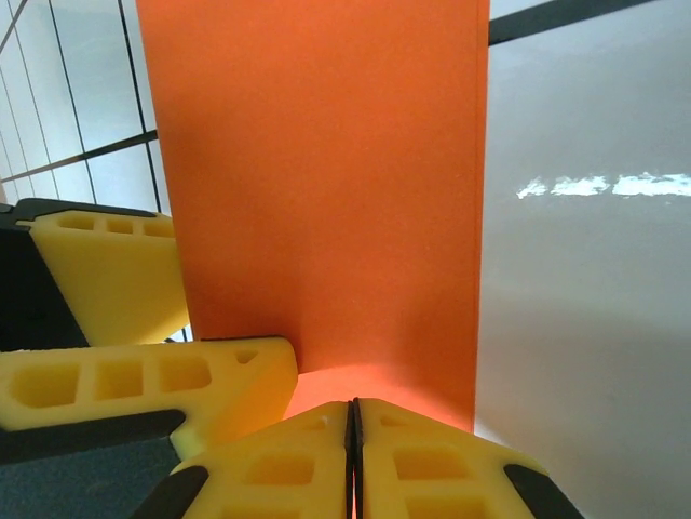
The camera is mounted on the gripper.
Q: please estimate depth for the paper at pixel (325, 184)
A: 3.7 inches.
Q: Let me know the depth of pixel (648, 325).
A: 2.5 inches.
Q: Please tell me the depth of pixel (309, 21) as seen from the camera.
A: 3.3 inches.
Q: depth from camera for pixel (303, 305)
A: 4.1 inches.
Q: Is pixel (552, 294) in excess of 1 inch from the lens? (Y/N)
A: Y.
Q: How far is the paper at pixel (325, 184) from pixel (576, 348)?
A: 2.3 inches.
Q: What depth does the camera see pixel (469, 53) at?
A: 2.9 inches.
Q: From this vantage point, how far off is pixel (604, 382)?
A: 2.8 inches.
